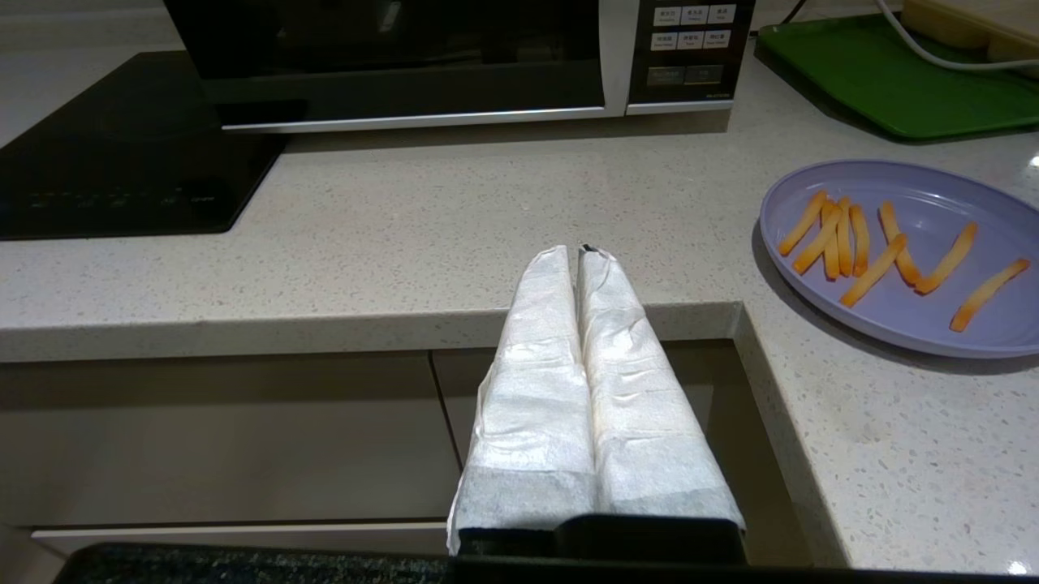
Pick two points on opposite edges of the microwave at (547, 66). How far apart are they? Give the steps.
True span ≈ 46.8 cm
Edge pixels: (196, 66), (739, 66)
Span in the image = 739 - 196 = 543 px
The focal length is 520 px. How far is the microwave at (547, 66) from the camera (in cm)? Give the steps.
Distance = focal length · true span / span in the image = 520 · 46.8 / 543 = 44.8 cm
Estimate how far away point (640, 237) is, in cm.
37.6
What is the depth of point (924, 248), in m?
0.342
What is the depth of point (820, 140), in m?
0.440
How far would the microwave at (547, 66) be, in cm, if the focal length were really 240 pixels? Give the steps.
Distance = focal length · true span / span in the image = 240 · 46.8 / 543 = 20.7 cm
